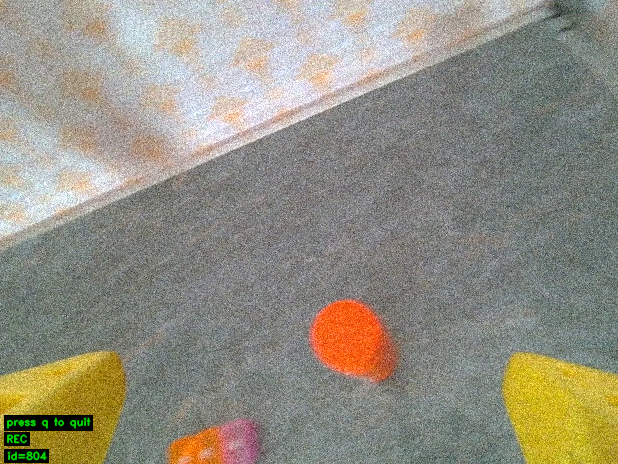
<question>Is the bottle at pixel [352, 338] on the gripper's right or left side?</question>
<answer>Right.</answer>
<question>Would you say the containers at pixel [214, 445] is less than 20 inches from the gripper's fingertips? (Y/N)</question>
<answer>Y.</answer>
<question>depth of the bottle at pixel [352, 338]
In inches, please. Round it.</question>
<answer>~11 inches.</answer>
